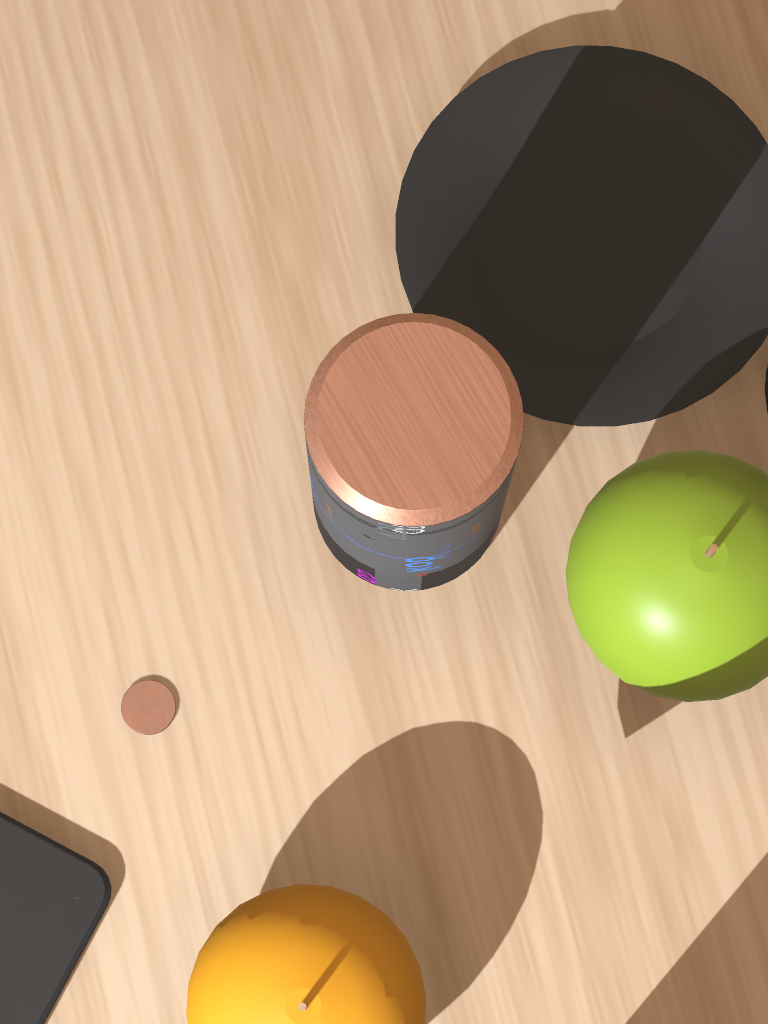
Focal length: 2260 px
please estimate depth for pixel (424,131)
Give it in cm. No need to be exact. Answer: 82 cm
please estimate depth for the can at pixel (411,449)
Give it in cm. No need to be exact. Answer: 67 cm
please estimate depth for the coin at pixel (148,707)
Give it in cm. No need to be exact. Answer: 78 cm
